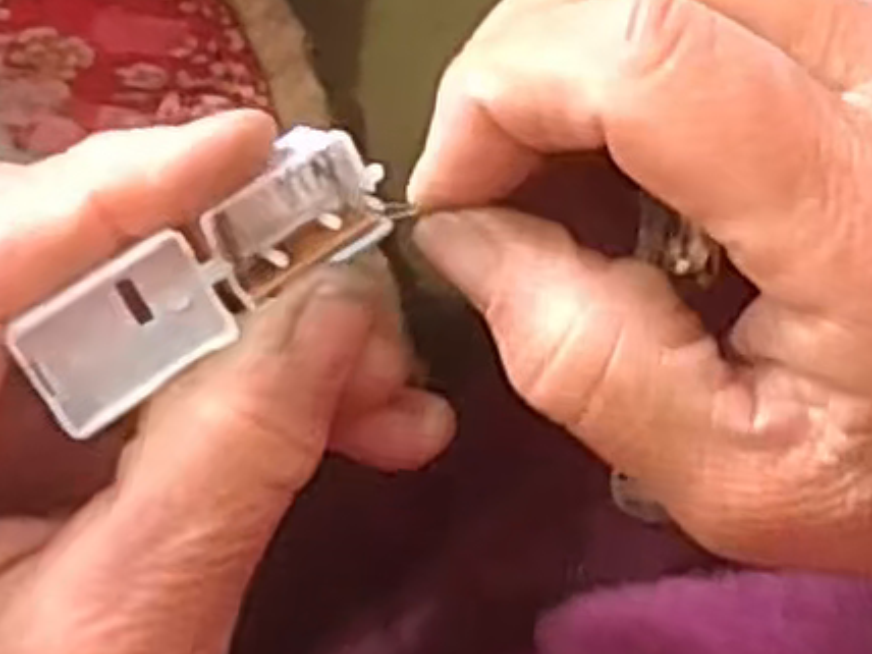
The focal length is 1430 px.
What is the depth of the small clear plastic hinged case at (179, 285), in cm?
20.8
